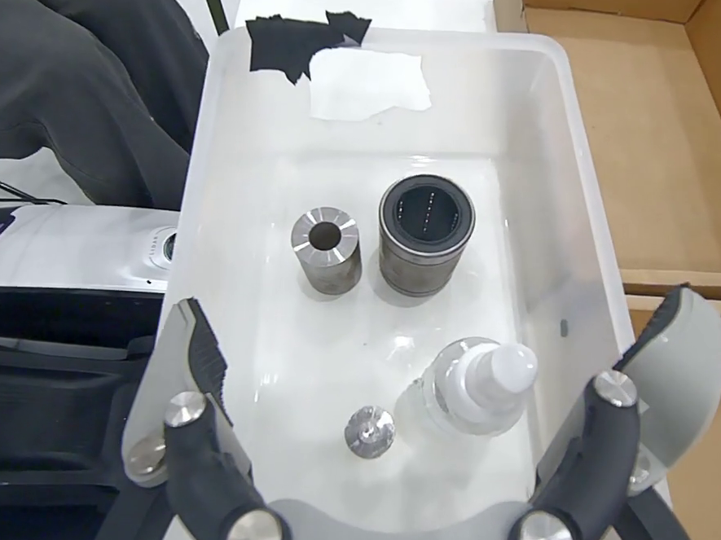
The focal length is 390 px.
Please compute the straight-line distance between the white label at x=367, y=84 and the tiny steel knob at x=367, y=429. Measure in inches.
Roughly 8.0 in.

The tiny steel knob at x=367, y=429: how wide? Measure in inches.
Looks like 1.0 in.

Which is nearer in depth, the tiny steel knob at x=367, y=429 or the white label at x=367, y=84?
The tiny steel knob is closer to the camera.

